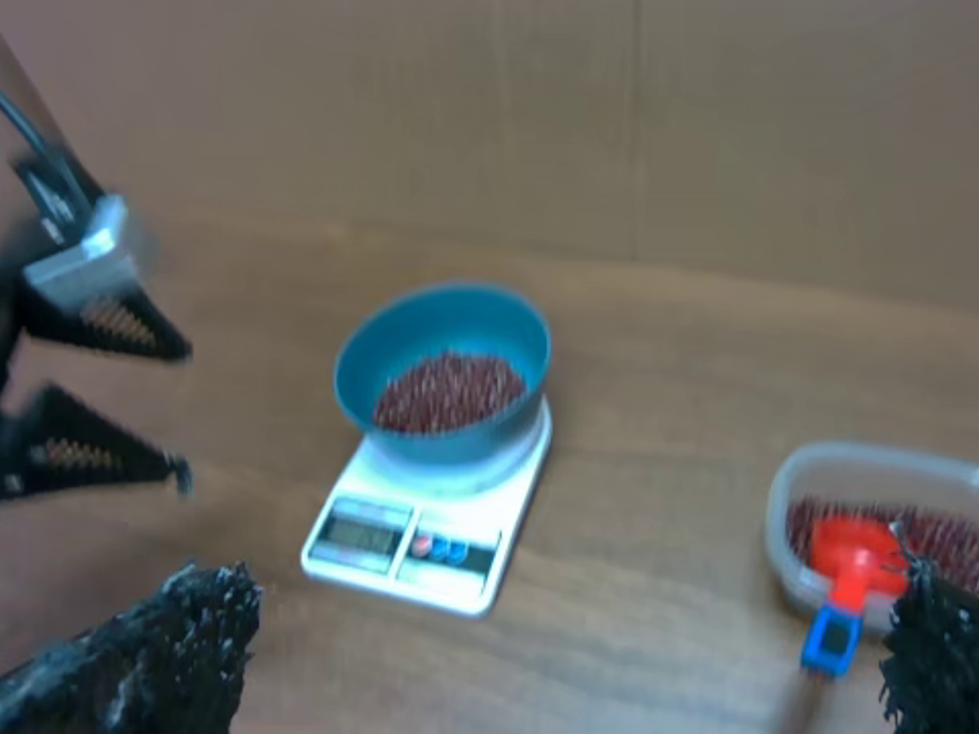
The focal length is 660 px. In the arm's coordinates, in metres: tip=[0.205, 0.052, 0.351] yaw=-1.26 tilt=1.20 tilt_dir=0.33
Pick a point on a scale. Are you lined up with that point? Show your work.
Scale: at (410, 541)
Spot straight below the gripper: below the picture
Gap right in the picture ~ -0.144 m
Gap up in the picture ~ 0.207 m
Picture right, in the arm's axes = (cos(yaw), sin(yaw)) = (cos(-1.26), sin(-1.26)) = (0.306, -0.952)
Picture up, in the arm's axes = (-sin(yaw), cos(yaw)) = (0.952, 0.306)
Move = gap right * picture right + gap up * picture up = -0.144 * (0.306, -0.952) + 0.207 * (0.952, 0.306) = (0.153, 0.200) m
New position = tip + move = (0.205, 0.052) + (0.153, 0.200) = (0.358, 0.252) m
Distance to move = sqrt(0.153**2 + 0.200**2) = 0.252 m
Lined up (within 0.02 m)? 0.252 >= 0.02, so no
